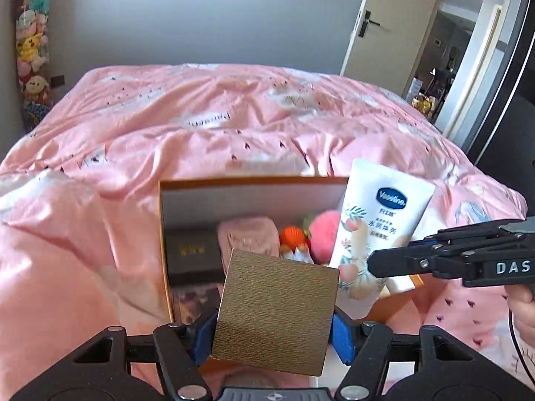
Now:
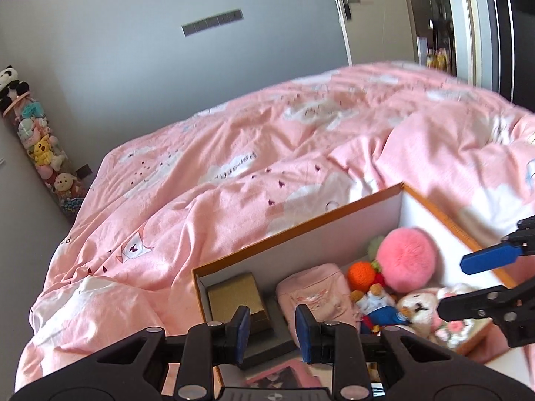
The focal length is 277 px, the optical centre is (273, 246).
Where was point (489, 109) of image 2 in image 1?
[448, 156]
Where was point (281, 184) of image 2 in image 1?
[247, 146]
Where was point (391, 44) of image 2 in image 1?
[387, 73]
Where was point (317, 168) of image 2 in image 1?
[281, 145]
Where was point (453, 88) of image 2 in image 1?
[425, 130]
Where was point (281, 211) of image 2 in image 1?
[239, 166]
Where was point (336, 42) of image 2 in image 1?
[338, 51]
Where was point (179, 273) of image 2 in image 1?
[135, 189]
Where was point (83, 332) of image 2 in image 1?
[35, 213]
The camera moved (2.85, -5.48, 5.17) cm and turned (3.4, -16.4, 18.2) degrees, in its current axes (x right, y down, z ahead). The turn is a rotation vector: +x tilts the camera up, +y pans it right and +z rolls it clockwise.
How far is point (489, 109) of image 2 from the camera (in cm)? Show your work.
Match in image 1: (448, 156)
Lens distortion: too large to triangulate
Estimated depth ≈ 45.8 cm
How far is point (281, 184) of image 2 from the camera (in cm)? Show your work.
Match in image 1: (247, 146)
Lens distortion: too large to triangulate
Estimated depth ≈ 48.0 cm
